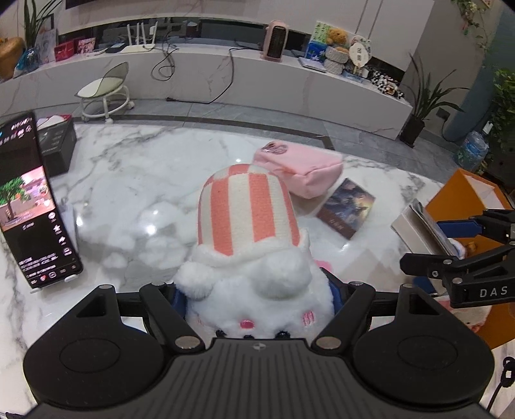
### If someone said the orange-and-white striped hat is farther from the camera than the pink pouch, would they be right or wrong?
wrong

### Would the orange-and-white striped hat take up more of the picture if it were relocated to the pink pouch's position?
no

